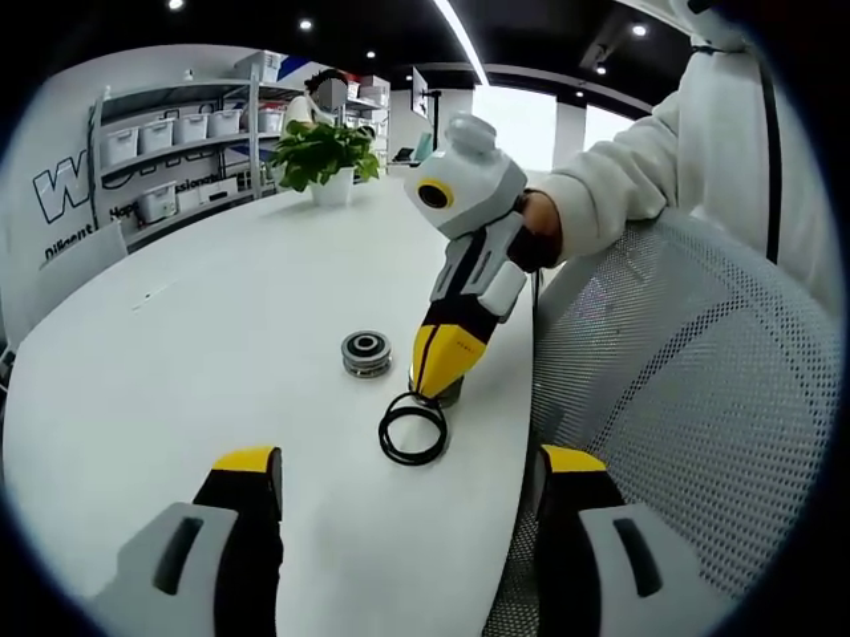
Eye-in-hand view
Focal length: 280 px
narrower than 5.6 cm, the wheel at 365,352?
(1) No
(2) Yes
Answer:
(2)
